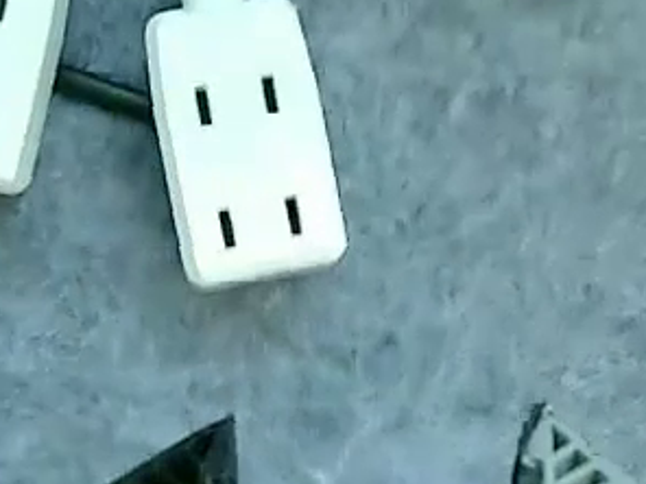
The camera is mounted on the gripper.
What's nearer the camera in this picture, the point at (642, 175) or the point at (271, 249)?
The point at (271, 249)
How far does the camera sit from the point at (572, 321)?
205 mm
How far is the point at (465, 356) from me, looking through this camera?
204 mm
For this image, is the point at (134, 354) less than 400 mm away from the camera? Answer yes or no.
Yes
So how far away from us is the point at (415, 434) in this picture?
205 mm
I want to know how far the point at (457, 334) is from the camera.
203 mm
